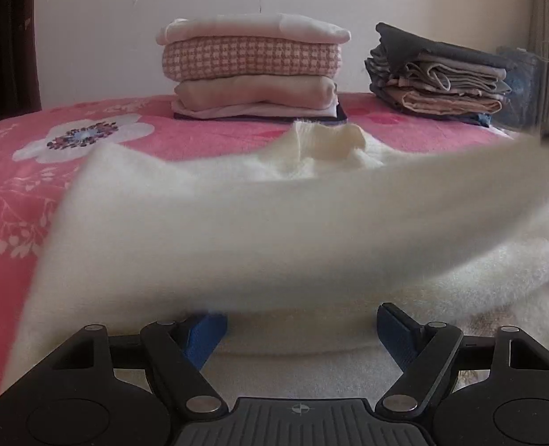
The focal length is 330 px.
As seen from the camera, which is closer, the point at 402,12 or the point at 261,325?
the point at 261,325

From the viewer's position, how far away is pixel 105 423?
0.05 m

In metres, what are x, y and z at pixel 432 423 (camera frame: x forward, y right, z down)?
(0.051, 0.030, 0.039)

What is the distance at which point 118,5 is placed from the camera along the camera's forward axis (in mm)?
1174

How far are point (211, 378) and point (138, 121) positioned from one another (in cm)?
48.0

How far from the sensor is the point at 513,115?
3.820 ft

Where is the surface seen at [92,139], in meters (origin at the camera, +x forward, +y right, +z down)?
(0.435, -0.275, -0.125)

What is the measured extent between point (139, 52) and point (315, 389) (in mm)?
1597

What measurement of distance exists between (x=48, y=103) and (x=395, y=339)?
1958 millimetres

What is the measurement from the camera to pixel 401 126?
0.49 m

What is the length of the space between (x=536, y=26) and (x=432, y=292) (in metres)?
1.78

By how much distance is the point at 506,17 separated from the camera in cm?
110.0

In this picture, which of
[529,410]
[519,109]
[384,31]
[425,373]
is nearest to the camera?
[529,410]

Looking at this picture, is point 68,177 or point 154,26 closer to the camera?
point 68,177

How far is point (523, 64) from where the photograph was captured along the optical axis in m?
1.04

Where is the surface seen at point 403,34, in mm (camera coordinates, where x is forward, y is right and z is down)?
(523, 237, -361)

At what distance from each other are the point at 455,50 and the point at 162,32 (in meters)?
0.50

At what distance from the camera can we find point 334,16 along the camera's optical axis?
122.5 centimetres

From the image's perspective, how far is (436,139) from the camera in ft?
1.47

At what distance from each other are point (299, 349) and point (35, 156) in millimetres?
473

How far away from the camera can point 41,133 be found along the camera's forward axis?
0.50 metres

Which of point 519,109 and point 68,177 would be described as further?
point 519,109

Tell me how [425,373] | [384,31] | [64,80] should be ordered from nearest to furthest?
[425,373] → [384,31] → [64,80]
